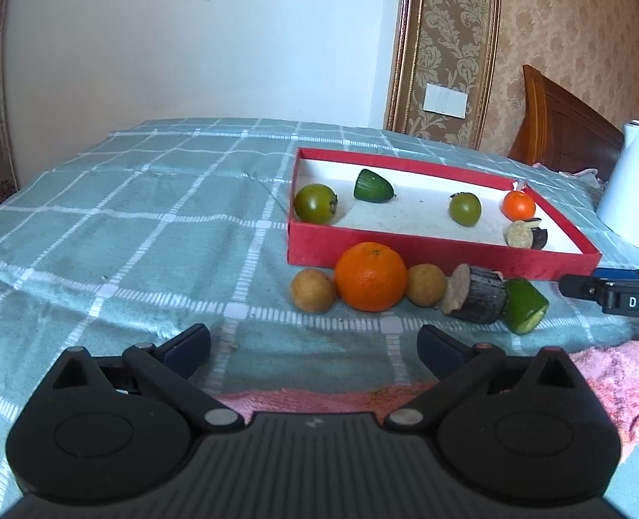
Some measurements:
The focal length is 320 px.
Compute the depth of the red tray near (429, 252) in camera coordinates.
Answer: 21.3 centimeters
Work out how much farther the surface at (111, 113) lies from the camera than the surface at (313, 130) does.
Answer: 9.9 centimeters
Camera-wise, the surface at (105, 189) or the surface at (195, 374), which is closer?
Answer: The surface at (195, 374)
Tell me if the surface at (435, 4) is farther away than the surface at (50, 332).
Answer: Yes
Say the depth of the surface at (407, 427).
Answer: 5.9 centimeters
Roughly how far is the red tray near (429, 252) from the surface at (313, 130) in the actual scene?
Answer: 47.3 centimeters
